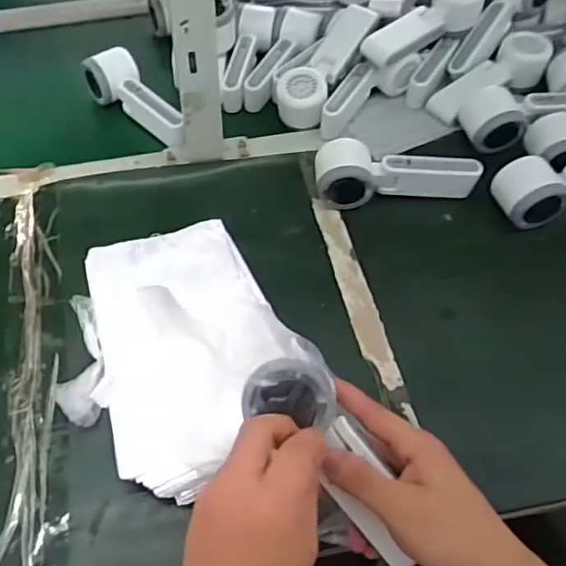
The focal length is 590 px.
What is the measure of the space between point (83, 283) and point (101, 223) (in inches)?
2.90

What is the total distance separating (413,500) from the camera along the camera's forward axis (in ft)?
1.208

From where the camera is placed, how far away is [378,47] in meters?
0.680

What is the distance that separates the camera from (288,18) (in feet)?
2.431

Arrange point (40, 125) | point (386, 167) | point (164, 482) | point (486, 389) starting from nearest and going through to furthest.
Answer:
point (164, 482), point (486, 389), point (386, 167), point (40, 125)

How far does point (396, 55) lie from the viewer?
686mm

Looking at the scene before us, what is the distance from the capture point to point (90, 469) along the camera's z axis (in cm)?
47.7

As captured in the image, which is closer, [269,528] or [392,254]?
[269,528]

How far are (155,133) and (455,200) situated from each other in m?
0.349

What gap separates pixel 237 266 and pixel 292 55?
0.329 m

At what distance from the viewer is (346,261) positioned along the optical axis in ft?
1.967

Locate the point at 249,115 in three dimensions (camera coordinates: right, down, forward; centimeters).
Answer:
(-4.3, -21.0, 73.0)

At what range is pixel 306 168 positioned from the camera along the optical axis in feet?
2.150

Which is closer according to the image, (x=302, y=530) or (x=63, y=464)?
(x=302, y=530)

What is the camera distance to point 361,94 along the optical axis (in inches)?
27.61

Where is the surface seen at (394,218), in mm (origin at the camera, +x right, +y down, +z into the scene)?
(123, -73, 671)

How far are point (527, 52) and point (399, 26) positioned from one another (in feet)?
0.516

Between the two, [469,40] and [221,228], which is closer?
[221,228]

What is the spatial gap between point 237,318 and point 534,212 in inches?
13.90

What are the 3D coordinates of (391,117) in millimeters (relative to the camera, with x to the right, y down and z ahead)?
(133, -207, 740)

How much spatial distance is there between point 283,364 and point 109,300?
21.4cm

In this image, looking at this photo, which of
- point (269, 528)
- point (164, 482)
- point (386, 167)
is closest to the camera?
point (269, 528)

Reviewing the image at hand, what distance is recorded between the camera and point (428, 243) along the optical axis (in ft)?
2.047
